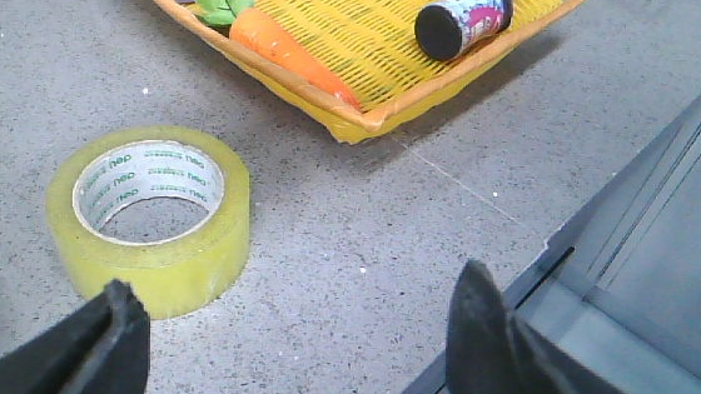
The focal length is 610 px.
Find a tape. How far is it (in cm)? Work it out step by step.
Position in the image: (178, 273)
Edge pixels: (49, 222), (248, 222)
Size in pixels = 248 − 49 = 199 px
Real size ≈ 10.4 cm
Distance from the camera = focal length × real size ÷ size in pixels = 610 × 10.4 ÷ 199 = 31.9 cm
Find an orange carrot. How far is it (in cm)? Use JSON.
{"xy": [253, 28], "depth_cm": 47.2}
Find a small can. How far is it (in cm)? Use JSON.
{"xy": [451, 23], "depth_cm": 48.9}
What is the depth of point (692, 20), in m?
0.61
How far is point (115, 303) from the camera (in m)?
0.10
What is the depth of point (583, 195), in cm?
43.2
